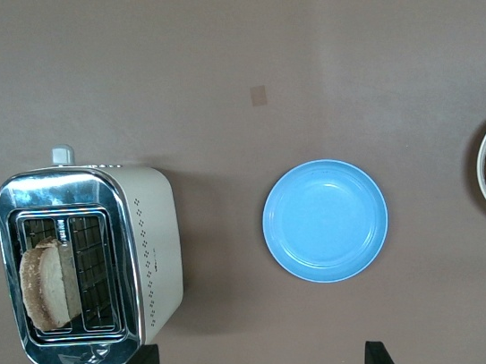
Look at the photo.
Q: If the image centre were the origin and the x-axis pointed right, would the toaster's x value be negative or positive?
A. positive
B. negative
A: B
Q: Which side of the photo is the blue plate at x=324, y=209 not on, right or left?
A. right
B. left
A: B
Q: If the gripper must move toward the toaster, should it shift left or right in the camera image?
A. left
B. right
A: A
